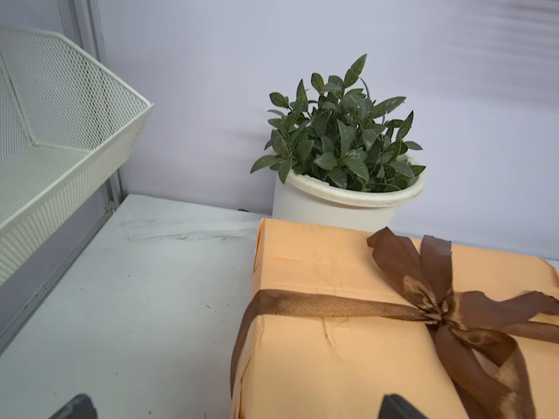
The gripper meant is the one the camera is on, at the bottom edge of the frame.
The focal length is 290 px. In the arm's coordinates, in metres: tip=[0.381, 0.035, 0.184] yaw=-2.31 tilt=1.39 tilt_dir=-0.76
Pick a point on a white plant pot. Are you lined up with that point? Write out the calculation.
White plant pot: at (338, 208)
Going straight down, the gripper lands: below the image
Gap right in the image: about 0.095 m
Gap up in the image: about 0.192 m
Image right, in the arm's axes = (cos(yaw), sin(yaw)) = (cos(-2.31), sin(-2.31)) = (-0.674, -0.739)
Image up, in the arm's axes = (-sin(yaw), cos(yaw)) = (0.739, -0.674)
Move = gap right * image right + gap up * image up = 0.095 * (-0.674, -0.739) + 0.192 * (0.739, -0.674) = (0.078, -0.200) m
New position = tip + move = (0.381, 0.035) + (0.078, -0.200) = (0.459, -0.165) m
Distance to move = sqrt(0.078^2 + (-0.200)^2) = 0.215 m
Lined up (within 0.02 m)? 0.215 >= 0.02, so no
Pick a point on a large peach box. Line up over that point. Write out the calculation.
Large peach box: at (349, 372)
Going straight down, the gripper lands: below the image
Gap right in the image: about 0.055 m
Gap up in the image: about 0.032 m
Image right, in the arm's axes = (cos(yaw), sin(yaw)) = (cos(-2.31), sin(-2.31)) = (-0.674, -0.739)
Image up, in the arm's axes = (-sin(yaw), cos(yaw)) = (0.739, -0.674)
Move = gap right * image right + gap up * image up = 0.055 * (-0.674, -0.739) + 0.032 * (0.739, -0.674) = (-0.013, -0.062) m
New position = tip + move = (0.381, 0.035) + (-0.013, -0.062) = (0.368, -0.027) m
Distance to move = sqrt((-0.013)^2 + (-0.062)^2) = 0.063 m
Lined up before moving (within 0.02 m)? 0.063 >= 0.02, so no
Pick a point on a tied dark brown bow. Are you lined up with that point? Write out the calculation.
Tied dark brown bow: at (445, 315)
Going straight down, the gripper lands: below the image
Gap right in the image: about 0.118 m
Gap up in the image: about 0.063 m
Image right, in the arm's axes = (cos(yaw), sin(yaw)) = (cos(-2.31), sin(-2.31)) = (-0.674, -0.739)
Image up, in the arm's axes = (-sin(yaw), cos(yaw)) = (0.739, -0.674)
Move = gap right * image right + gap up * image up = 0.118 * (-0.674, -0.739) + 0.063 * (0.739, -0.674) = (-0.033, -0.130) m
New position = tip + move = (0.381, 0.035) + (-0.033, -0.130) = (0.348, -0.095) m
Distance to move = sqrt((-0.033)^2 + (-0.130)^2) = 0.134 m
Lined up (within 0.02 m)? 0.134 >= 0.02, so no
